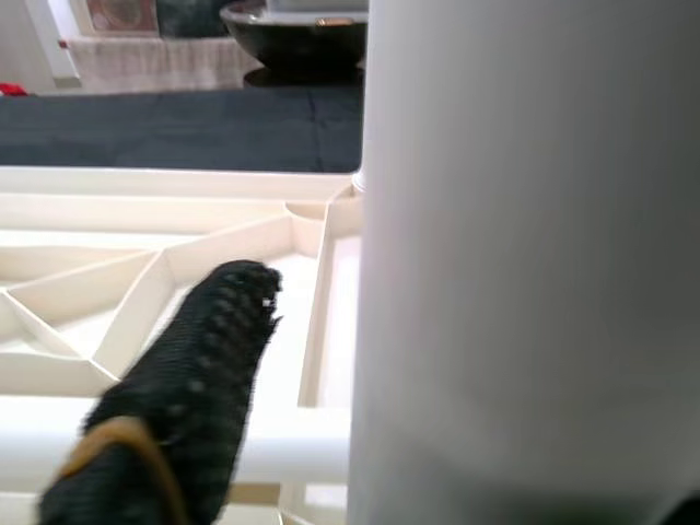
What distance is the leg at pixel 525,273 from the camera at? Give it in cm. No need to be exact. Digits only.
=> 5
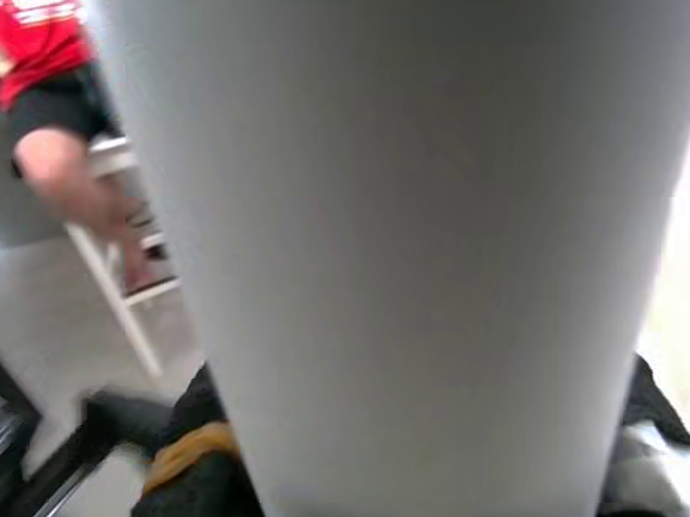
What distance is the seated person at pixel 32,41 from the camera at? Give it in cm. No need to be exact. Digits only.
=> 95
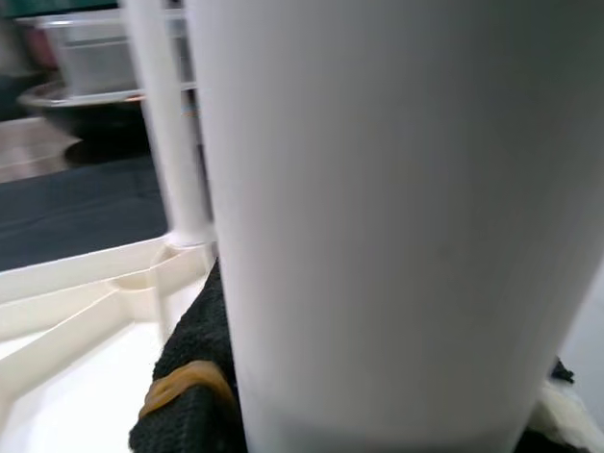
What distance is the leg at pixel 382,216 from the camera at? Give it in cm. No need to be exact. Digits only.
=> 5
